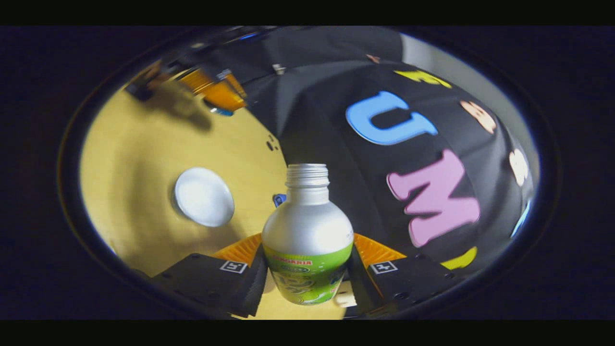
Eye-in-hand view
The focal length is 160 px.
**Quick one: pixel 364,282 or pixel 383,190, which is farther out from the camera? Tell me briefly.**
Pixel 383,190, I'd say.

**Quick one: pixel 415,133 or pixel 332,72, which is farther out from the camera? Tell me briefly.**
Pixel 332,72, I'd say.

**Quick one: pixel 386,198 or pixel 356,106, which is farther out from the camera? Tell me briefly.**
Pixel 356,106, I'd say.

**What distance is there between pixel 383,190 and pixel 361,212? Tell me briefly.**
approx 11.2 cm

